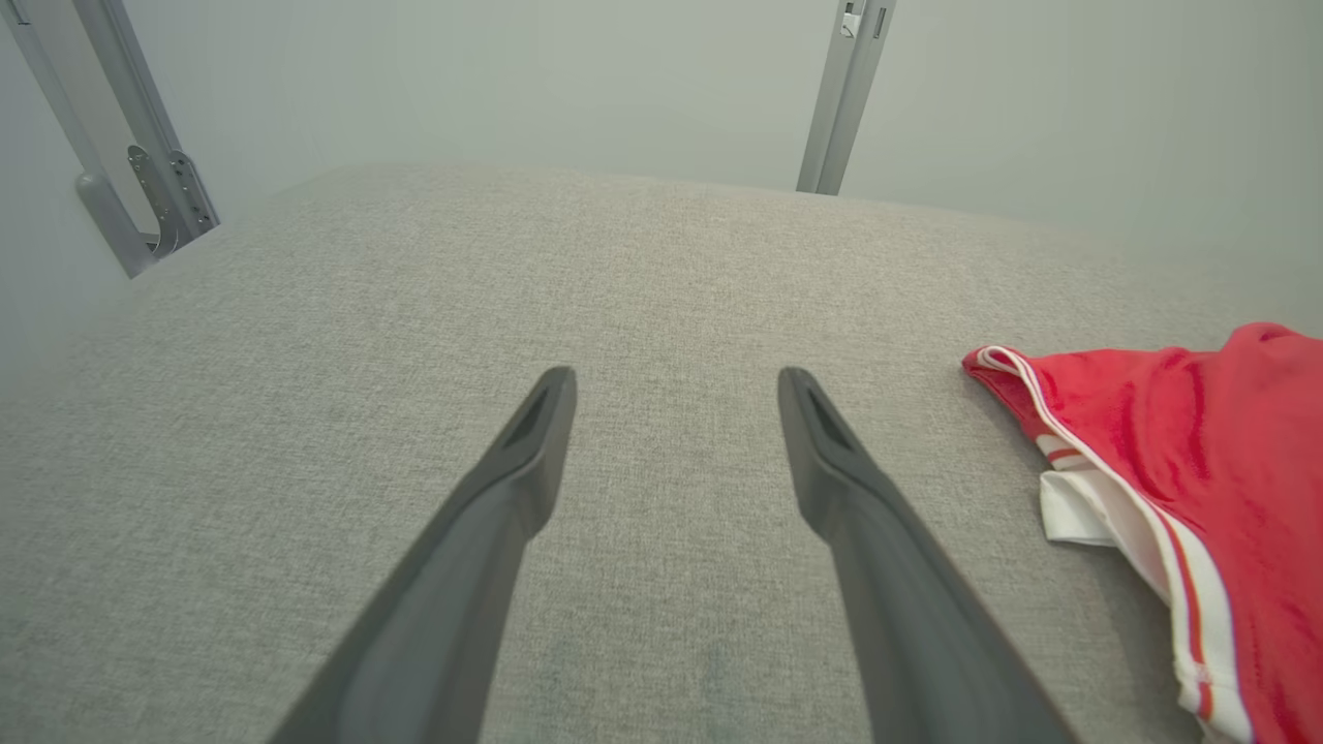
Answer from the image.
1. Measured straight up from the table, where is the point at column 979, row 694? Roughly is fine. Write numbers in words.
eleven centimetres
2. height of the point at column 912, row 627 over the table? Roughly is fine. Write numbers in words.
eleven centimetres
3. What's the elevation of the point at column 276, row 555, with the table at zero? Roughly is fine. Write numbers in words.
zero centimetres
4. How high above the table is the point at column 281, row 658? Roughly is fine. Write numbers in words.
zero centimetres
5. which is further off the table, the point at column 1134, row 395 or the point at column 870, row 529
the point at column 870, row 529
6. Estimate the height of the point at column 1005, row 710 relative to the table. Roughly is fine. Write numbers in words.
eleven centimetres
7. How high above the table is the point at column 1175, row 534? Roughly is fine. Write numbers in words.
three centimetres
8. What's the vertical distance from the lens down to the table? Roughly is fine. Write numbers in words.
seventeen centimetres
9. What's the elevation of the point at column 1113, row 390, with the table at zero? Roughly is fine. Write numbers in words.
two centimetres
